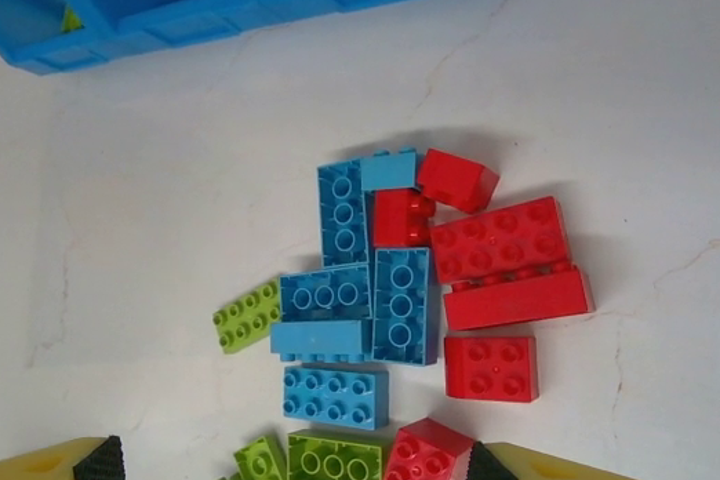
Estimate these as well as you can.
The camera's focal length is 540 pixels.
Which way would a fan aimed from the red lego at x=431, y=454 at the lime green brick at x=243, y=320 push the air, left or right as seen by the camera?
left
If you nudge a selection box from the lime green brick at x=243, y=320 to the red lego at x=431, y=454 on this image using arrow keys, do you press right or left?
right
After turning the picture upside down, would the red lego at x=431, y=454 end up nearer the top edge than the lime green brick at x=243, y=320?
yes
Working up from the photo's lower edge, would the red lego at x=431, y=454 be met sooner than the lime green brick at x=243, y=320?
yes
